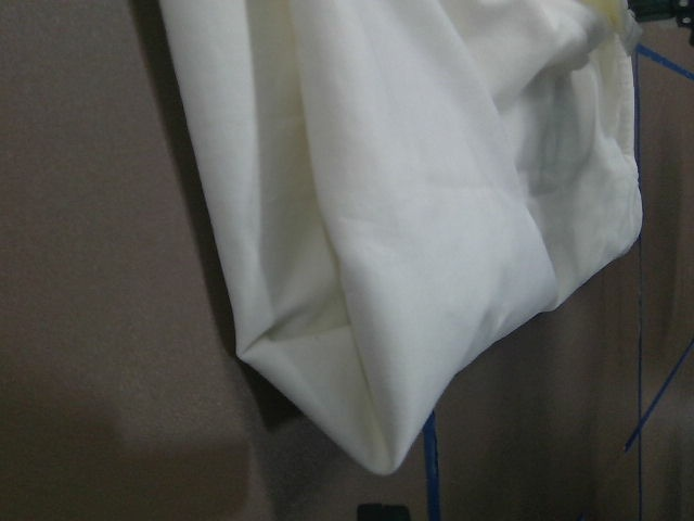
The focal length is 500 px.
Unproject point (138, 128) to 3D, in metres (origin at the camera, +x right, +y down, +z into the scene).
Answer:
(-0.054, -0.035, 0.131)

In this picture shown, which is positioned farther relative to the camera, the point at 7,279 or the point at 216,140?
the point at 216,140

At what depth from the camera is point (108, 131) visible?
12.5 centimetres

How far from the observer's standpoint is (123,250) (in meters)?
0.129

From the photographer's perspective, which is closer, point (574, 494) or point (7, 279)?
point (7, 279)

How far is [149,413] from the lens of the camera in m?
0.135

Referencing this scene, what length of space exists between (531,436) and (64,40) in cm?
31.9

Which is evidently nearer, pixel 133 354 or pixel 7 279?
pixel 7 279

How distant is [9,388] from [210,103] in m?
0.086

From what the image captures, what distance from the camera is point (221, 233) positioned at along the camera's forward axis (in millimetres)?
146

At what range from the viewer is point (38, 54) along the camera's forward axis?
0.113m

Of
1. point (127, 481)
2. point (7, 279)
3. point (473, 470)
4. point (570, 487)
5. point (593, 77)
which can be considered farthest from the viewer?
point (570, 487)

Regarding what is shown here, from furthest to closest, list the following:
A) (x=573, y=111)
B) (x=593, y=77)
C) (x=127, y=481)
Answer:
(x=593, y=77) > (x=573, y=111) > (x=127, y=481)

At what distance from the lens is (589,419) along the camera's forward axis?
40.2cm

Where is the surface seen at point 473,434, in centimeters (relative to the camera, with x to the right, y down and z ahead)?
(6.7, 9.1, 26.8)

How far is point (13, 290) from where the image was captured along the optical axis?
11.2cm

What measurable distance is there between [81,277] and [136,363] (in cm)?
2.6

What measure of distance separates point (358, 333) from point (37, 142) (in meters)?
0.094

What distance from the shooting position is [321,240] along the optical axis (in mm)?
156

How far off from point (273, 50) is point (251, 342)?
0.089 meters

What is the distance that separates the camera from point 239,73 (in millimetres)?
145

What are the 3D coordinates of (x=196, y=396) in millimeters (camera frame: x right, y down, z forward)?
(-43, 38, 145)

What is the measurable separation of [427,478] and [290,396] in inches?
4.59
